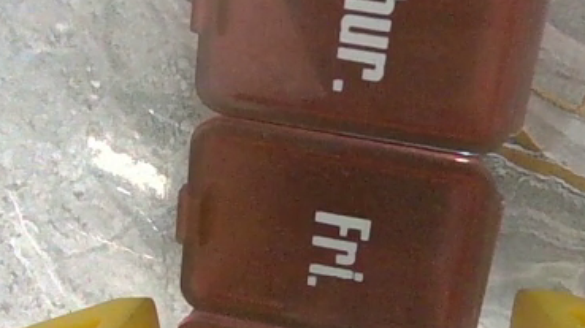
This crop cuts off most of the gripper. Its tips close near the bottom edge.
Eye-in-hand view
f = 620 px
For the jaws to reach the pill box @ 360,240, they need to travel 0.1 in right, 0.8 in up and 0.3 in back.
